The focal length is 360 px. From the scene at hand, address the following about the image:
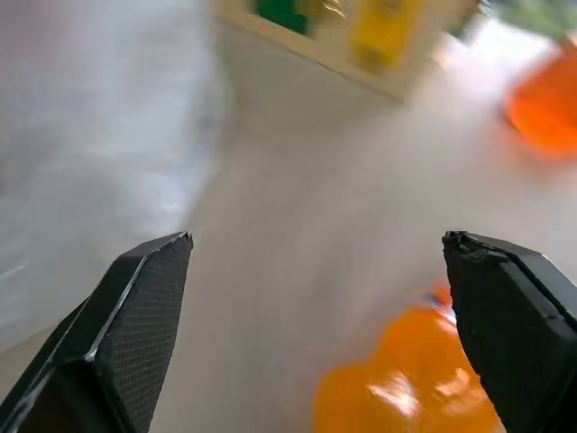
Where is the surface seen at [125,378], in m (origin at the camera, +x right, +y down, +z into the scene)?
(-0.027, 0.028, 0.061)

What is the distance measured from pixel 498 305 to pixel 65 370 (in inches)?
3.16

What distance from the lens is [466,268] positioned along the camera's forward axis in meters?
0.087

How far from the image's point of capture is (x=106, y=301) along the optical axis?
0.205 feet

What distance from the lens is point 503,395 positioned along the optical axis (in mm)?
72

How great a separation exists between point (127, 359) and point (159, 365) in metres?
0.016

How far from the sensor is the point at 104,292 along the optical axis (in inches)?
2.54

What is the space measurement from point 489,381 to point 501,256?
0.028 metres

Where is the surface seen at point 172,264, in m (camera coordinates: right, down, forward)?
(-0.027, 0.012, 0.085)

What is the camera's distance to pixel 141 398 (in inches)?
2.63

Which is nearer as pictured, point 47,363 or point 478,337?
point 47,363

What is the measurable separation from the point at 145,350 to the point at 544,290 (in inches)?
2.98

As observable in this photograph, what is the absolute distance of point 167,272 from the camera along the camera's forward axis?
0.081m

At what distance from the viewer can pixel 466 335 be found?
87 millimetres

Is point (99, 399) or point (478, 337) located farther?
point (478, 337)

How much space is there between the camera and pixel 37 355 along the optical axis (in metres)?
0.058

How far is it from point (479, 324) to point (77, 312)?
3.30 inches

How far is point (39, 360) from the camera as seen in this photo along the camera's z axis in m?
0.057

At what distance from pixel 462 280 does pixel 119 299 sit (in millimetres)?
79

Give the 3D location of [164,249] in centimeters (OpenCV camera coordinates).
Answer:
(-2.7, 0.7, 8.1)
